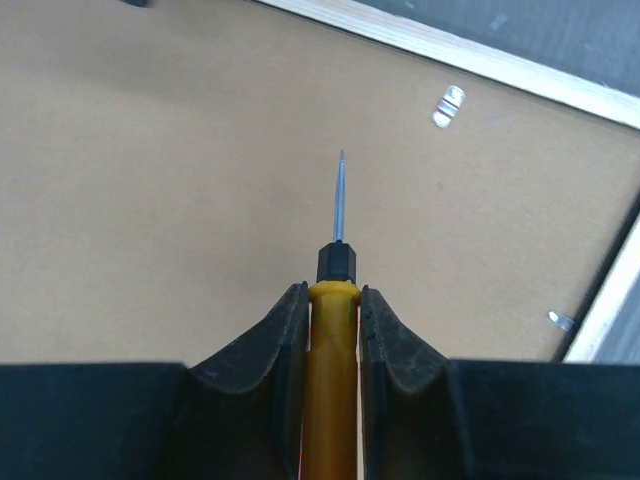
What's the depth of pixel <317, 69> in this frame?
The photo places pixel <317, 69> at a depth of 244 millimetres.
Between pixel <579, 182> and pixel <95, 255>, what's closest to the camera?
Of pixel <579, 182> and pixel <95, 255>, the shallower in depth is pixel <579, 182>.
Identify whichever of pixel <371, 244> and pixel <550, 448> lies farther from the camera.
For pixel <371, 244> versus pixel <550, 448>, the deeper object is pixel <371, 244>.
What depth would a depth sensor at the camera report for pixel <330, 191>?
Pixel <330, 191> lies at roughly 259 millimetres from the camera.
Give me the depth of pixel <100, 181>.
Pixel <100, 181> has a depth from the camera of 277 millimetres.
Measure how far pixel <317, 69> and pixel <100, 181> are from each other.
distance from pixel <317, 69> to pixel <100, 181> is roughly 152 millimetres
